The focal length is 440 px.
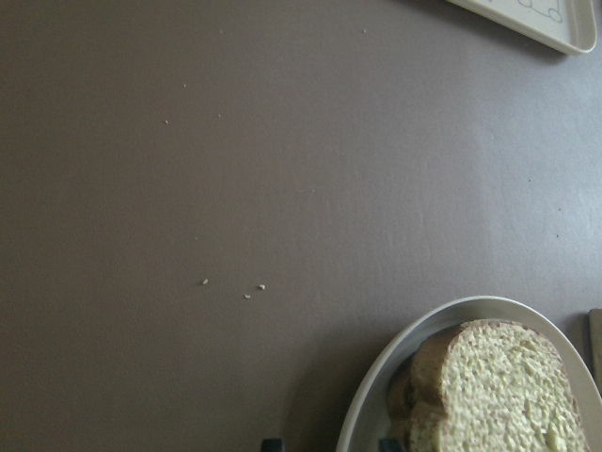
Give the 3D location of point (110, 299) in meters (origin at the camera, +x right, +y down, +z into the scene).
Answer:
(-0.080, 0.030, 0.183)

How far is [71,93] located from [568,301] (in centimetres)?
34.0

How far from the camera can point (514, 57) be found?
0.345m

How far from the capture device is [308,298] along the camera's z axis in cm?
22.4

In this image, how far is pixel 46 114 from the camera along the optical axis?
186 mm

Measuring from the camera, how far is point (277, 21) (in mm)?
249

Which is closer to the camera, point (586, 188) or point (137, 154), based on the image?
point (137, 154)

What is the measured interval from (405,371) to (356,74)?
173 mm

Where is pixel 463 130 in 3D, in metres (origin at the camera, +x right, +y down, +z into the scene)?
(0.111, -0.067, 0.301)

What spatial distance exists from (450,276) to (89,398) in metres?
0.204

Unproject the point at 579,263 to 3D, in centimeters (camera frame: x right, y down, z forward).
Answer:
(21.2, 2.6, 33.2)

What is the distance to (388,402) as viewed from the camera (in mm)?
214

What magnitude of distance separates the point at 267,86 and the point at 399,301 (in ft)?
0.462

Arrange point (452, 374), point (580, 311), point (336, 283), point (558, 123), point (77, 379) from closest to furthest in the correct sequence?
1. point (77, 379)
2. point (452, 374)
3. point (336, 283)
4. point (580, 311)
5. point (558, 123)

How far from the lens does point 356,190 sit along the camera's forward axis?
25.1 cm

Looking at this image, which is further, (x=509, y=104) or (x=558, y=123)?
(x=558, y=123)

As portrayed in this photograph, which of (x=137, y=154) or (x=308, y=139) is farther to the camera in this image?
(x=308, y=139)

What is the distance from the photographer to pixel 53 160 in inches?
7.23

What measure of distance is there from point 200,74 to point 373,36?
123 mm

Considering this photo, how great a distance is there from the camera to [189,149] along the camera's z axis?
0.211 meters

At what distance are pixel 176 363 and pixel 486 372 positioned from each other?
0.144 metres

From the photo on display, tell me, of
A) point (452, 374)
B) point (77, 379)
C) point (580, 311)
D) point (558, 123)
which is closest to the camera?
point (77, 379)

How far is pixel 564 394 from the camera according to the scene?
0.229m
